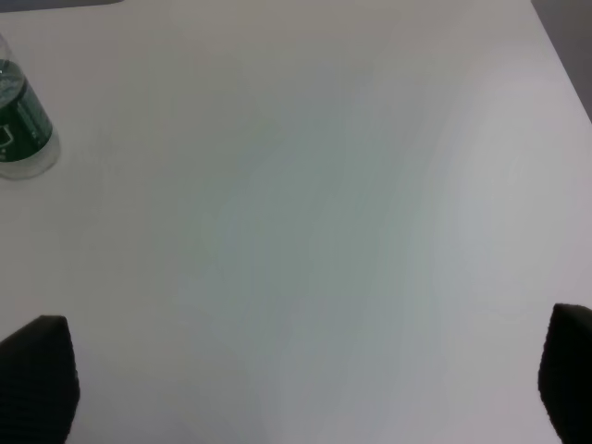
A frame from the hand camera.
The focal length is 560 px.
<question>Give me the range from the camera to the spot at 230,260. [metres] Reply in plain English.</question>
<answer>Somewhere near 0.351 metres.</answer>
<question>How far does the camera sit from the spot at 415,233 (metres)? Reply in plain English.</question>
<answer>0.365 metres from the camera.</answer>
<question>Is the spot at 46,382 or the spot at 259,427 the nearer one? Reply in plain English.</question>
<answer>The spot at 46,382 is nearer the lens.</answer>
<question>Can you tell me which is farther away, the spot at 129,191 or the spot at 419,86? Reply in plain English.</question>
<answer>The spot at 419,86 is the farther one.</answer>
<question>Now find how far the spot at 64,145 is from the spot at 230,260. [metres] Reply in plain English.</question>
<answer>About 0.161 metres, straight-line.</answer>
